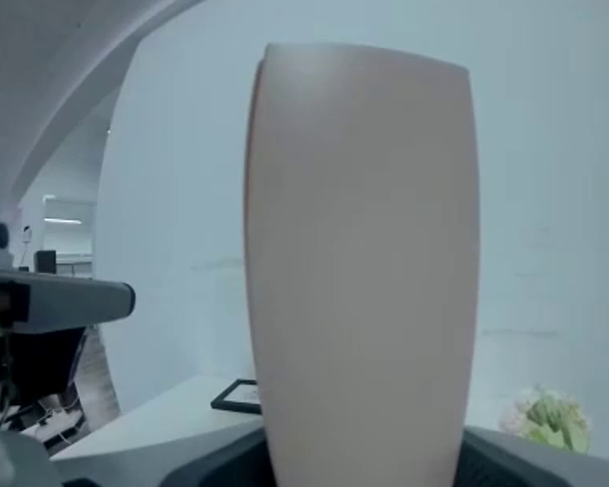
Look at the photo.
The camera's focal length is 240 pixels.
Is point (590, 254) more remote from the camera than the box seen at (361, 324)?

Yep.

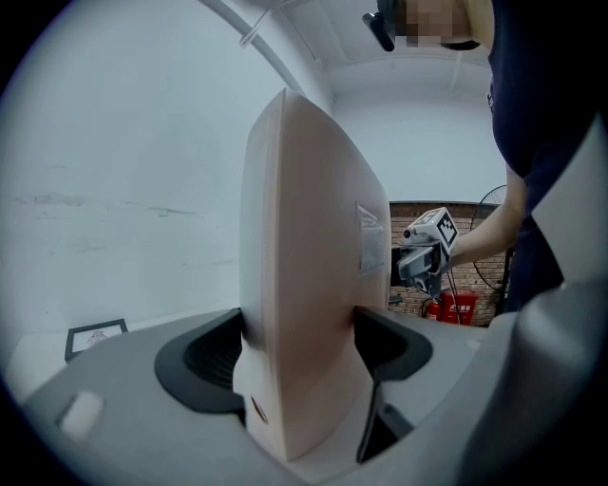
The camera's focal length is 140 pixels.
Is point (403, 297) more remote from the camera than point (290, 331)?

Yep.

